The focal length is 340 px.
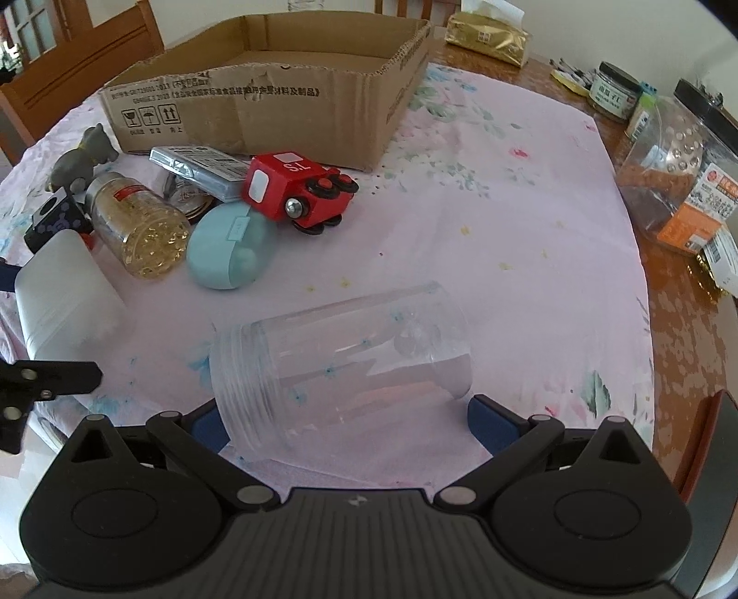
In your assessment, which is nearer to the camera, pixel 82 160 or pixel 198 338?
pixel 198 338

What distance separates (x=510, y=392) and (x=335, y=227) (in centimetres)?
13.6

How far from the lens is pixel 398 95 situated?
218 millimetres

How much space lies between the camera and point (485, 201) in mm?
220

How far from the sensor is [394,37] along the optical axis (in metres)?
0.306

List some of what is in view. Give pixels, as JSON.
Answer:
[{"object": "clear plastic jar", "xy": [341, 363]}]

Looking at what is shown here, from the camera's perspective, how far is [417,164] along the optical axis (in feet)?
0.772

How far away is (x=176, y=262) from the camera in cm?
18.7

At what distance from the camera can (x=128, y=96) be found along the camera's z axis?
189 mm

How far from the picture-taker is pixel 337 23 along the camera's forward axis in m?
0.304

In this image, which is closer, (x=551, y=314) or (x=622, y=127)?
(x=551, y=314)

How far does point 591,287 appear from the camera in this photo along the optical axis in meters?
0.187

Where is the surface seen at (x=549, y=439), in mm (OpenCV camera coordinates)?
(49, 31, 74)

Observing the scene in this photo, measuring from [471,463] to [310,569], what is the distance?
12.0 centimetres

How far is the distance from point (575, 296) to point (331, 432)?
0.165m

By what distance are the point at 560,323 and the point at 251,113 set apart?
0.780 ft

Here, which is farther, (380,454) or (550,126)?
(550,126)

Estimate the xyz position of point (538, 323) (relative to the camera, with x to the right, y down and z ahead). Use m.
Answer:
(0.102, 0.004, 0.174)
